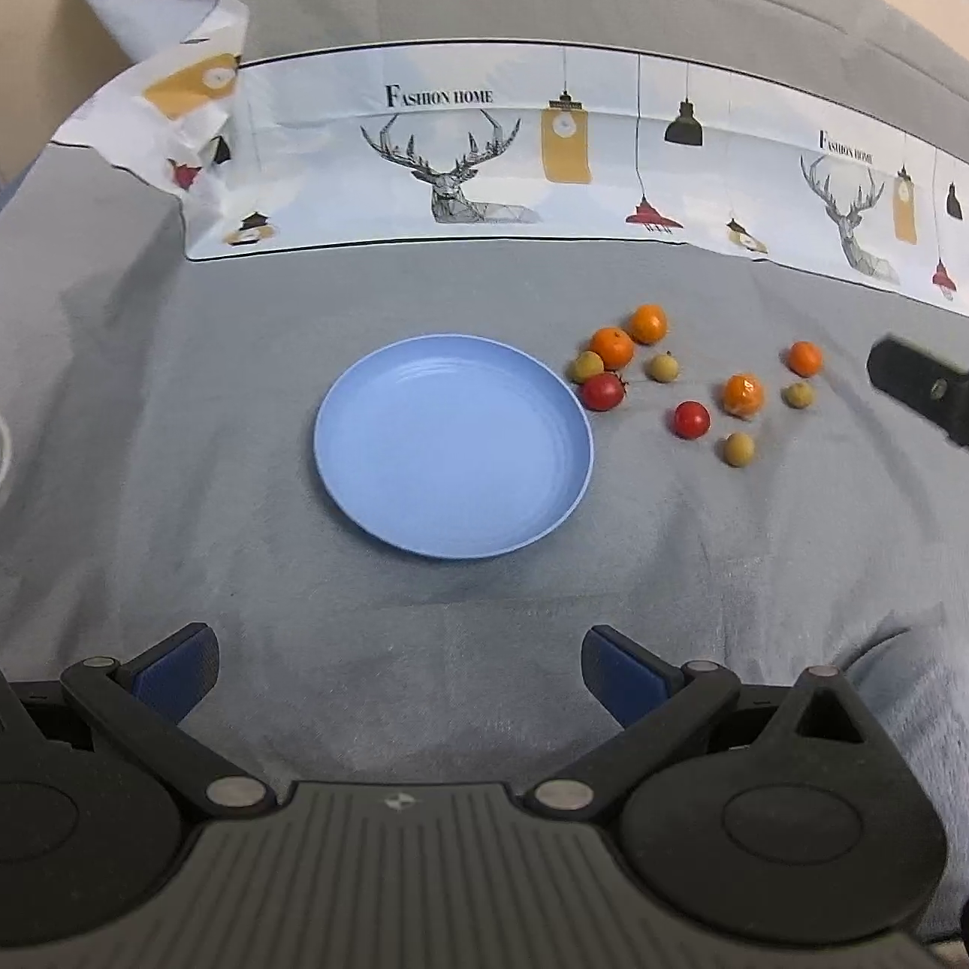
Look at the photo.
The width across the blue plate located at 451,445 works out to 20cm.
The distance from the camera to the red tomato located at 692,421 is 40cm.
